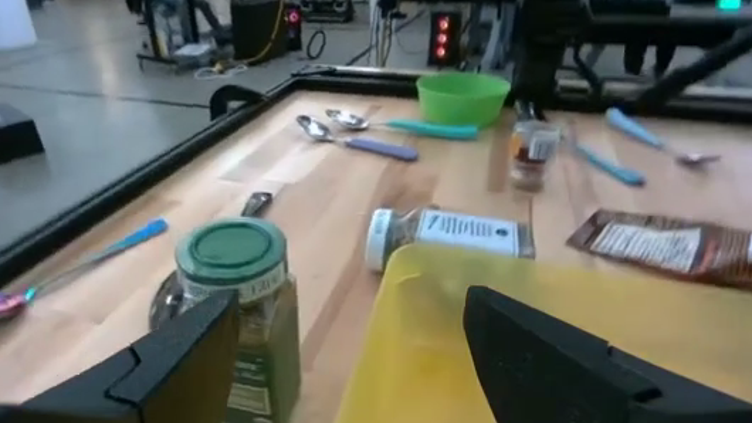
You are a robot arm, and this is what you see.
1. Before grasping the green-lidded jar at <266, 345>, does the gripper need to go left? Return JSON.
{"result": true}
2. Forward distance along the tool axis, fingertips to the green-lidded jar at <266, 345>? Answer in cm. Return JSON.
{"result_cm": 6.4}
